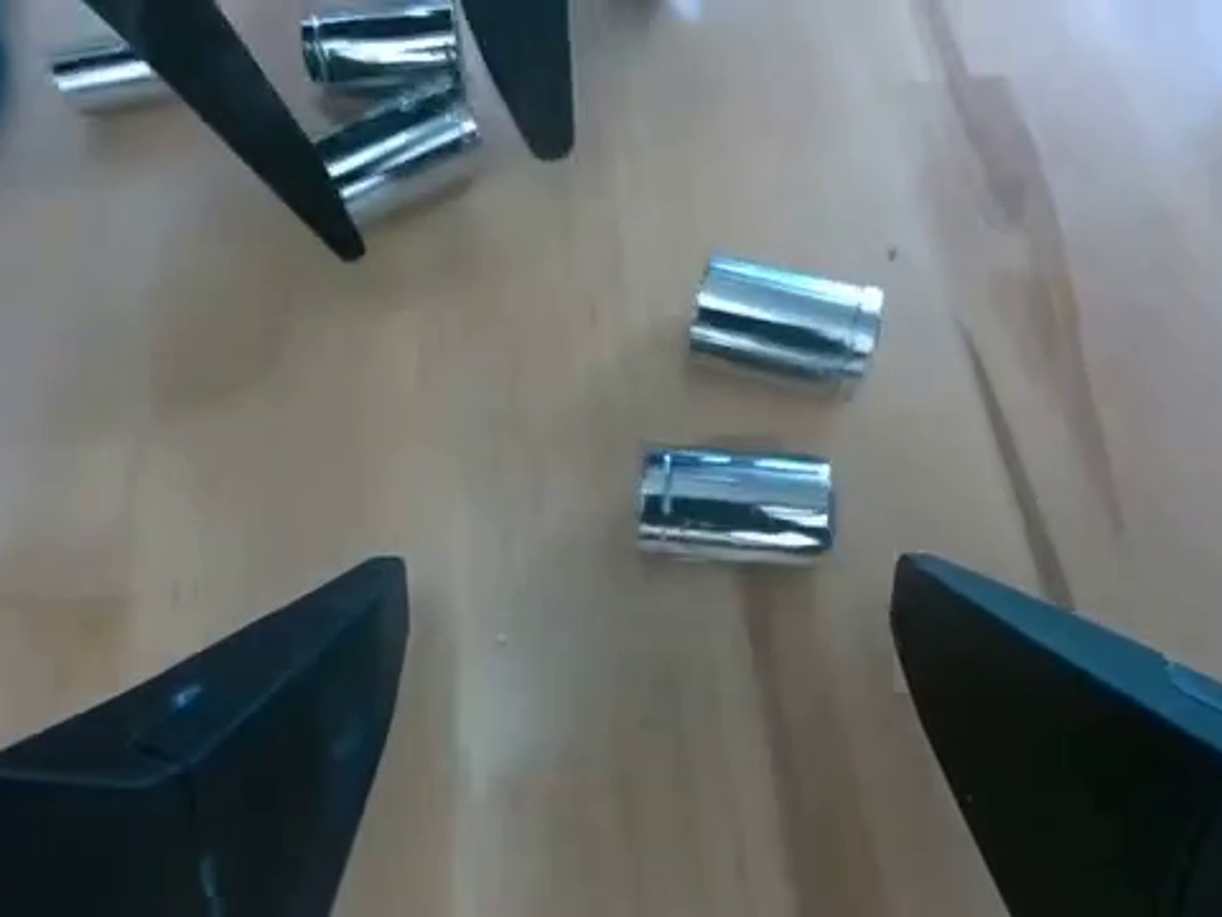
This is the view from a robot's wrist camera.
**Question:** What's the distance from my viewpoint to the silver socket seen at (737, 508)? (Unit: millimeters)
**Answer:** The depth of the silver socket seen at (737, 508) is 114 millimeters.

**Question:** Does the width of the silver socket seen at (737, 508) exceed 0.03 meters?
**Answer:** no

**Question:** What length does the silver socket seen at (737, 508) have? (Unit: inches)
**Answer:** The actual length of the silver socket seen at (737, 508) is close to 1.1 inches.

